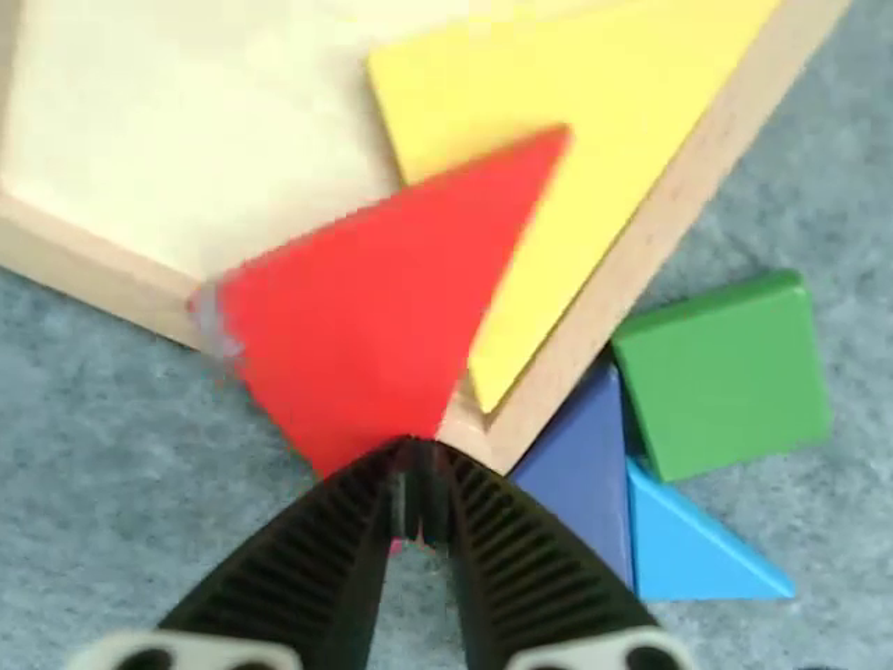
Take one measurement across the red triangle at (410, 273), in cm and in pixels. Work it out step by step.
Real size ≈ 3.4 cm
Edge pixels: (379, 204), (458, 377)
Size in the image = sqrt((458 - 379)^2 + (377 - 204)^2) = 190 px
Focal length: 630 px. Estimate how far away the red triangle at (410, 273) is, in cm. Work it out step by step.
Distance from the camera = focal length * real size / size in the image = 630 * 3.4 / 190 = 11.3 cm
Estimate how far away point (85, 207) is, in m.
0.110
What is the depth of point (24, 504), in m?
0.142
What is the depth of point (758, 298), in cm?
10.9
